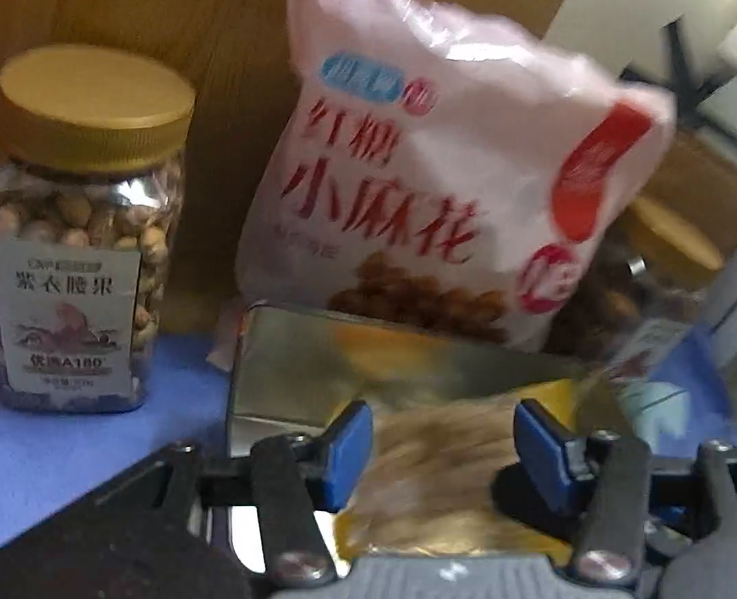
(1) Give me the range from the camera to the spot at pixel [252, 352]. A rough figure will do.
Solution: 22 centimeters
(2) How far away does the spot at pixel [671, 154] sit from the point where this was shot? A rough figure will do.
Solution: 34 centimeters
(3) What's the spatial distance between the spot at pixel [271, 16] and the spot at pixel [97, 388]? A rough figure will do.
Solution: 20 centimeters
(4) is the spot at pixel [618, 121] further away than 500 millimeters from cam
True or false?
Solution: false
